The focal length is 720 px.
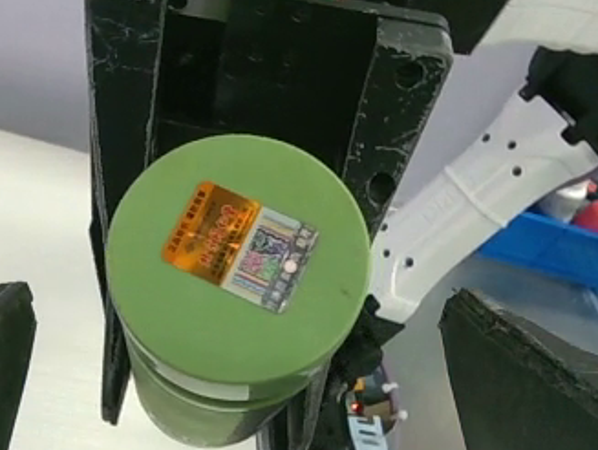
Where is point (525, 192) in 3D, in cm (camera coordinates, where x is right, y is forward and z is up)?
(16.0, 52.4, 2.3)

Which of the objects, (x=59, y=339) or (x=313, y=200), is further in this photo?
(x=59, y=339)

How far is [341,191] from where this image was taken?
5.51 inches

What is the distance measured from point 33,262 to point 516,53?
0.586 metres

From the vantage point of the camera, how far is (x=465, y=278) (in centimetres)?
90.7

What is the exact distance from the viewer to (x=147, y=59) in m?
0.188

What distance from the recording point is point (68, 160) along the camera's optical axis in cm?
74.9

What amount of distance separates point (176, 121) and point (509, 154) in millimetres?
354

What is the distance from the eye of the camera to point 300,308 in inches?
5.12

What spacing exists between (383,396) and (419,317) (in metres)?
0.141

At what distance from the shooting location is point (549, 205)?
3.006 ft

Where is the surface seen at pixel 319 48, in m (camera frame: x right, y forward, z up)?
(0.005, 0.201, 0.049)

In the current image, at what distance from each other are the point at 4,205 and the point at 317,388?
0.547 meters

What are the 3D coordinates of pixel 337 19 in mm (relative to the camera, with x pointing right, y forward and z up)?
(10, 194, 56)

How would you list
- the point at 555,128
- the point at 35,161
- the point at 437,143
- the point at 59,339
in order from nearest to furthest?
1. the point at 555,128
2. the point at 59,339
3. the point at 35,161
4. the point at 437,143

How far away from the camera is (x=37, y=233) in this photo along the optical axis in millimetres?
661

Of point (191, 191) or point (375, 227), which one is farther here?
point (375, 227)

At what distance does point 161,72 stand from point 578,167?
1.273 ft

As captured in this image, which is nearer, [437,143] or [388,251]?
[388,251]

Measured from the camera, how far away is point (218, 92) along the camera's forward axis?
0.212 meters

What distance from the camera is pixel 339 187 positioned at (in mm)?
140

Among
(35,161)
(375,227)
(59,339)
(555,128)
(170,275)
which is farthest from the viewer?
(35,161)

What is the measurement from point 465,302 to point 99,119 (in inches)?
4.36
